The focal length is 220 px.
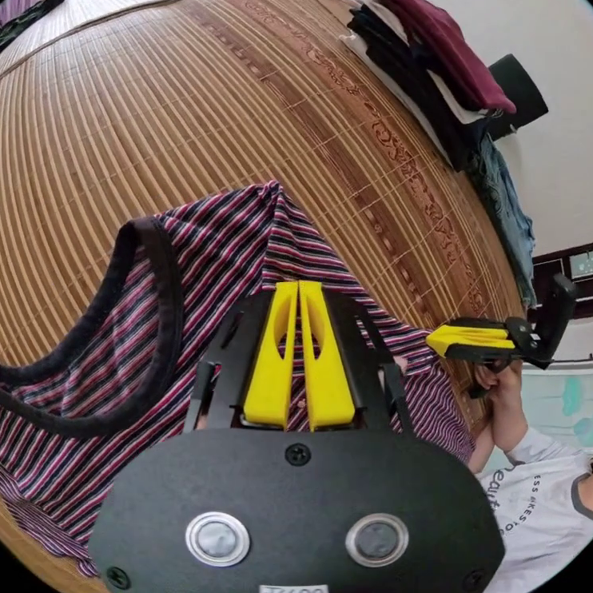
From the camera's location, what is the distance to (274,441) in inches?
2.03

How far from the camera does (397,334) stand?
10.64 inches

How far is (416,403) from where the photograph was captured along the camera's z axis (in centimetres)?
27.9

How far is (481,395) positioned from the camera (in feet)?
1.100

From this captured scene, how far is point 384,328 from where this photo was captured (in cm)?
26.3

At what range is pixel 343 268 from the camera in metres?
0.244

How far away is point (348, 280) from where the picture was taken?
0.814ft

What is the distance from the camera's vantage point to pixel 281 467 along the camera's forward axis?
46 millimetres

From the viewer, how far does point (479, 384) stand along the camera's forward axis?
338 mm
